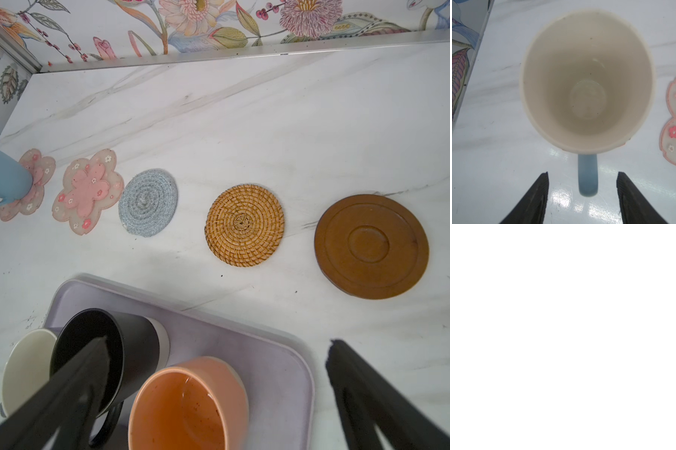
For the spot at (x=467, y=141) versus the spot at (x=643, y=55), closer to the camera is the spot at (x=643, y=55).
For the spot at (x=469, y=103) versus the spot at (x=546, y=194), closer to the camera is the spot at (x=546, y=194).
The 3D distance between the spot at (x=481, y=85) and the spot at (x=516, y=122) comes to 7.7 cm.
